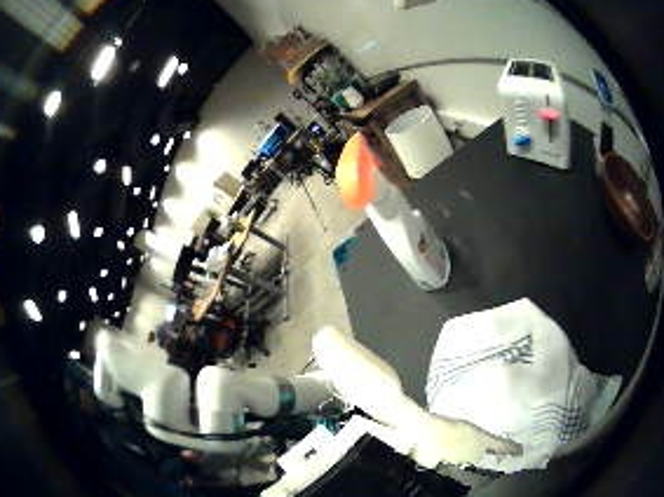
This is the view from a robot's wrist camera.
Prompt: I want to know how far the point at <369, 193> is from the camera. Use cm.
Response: 15.7

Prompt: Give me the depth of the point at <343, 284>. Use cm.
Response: 46.7

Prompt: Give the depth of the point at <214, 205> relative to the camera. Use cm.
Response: 530.2

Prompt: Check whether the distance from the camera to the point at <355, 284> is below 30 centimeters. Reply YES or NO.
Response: NO

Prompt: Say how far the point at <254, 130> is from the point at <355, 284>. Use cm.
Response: 589.6

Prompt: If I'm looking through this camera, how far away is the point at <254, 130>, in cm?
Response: 445.2

